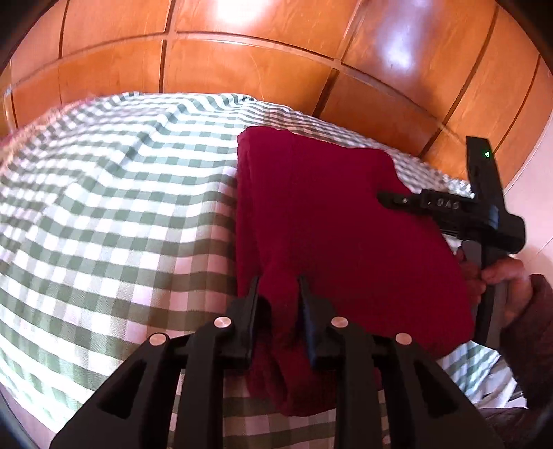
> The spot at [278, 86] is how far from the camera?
403 mm
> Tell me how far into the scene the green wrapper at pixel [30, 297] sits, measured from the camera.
no green wrapper in this image
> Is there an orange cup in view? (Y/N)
N
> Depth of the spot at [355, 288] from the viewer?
126 mm
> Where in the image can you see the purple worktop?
not visible
